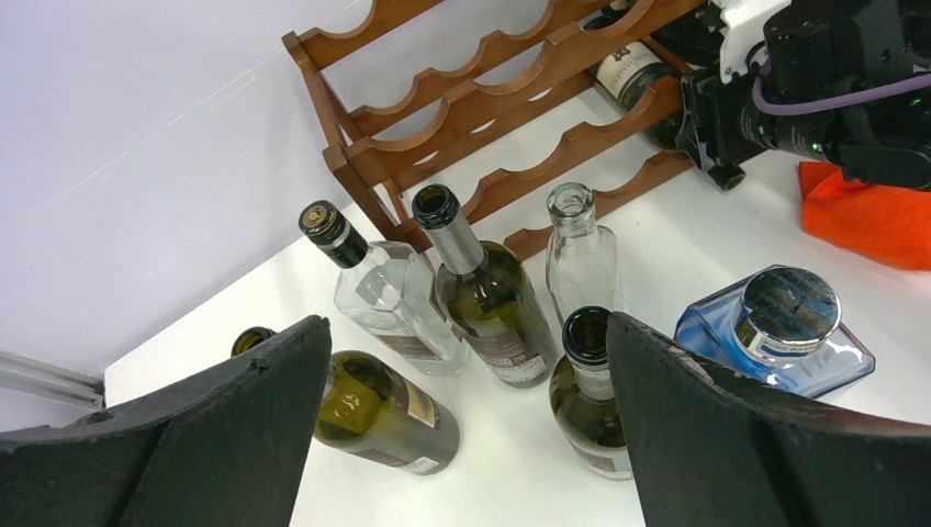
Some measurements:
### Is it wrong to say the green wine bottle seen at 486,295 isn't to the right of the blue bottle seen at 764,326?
no

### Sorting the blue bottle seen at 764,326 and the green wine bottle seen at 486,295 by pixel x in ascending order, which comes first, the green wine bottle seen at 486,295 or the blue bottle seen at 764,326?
the green wine bottle

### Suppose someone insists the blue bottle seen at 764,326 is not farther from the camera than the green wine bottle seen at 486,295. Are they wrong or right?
right

